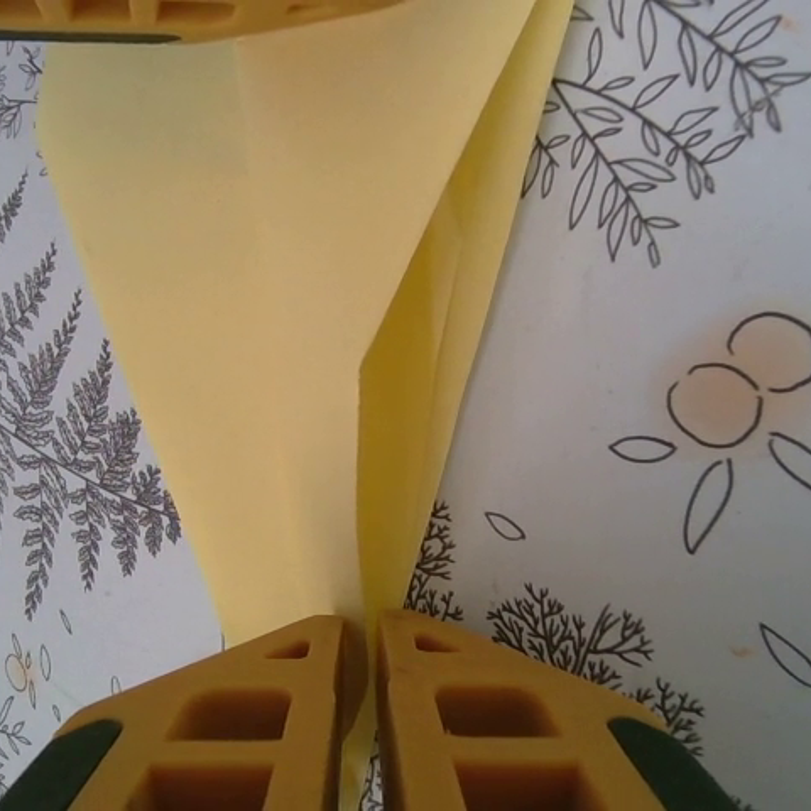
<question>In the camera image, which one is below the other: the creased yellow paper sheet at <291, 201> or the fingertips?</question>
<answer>the fingertips</answer>
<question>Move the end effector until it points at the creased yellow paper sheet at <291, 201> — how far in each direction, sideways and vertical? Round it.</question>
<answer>1 cm left / 6 cm up</answer>
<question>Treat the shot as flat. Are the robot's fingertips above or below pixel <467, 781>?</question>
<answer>above</answer>
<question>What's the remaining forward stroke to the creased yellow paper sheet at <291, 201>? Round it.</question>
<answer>3 cm</answer>
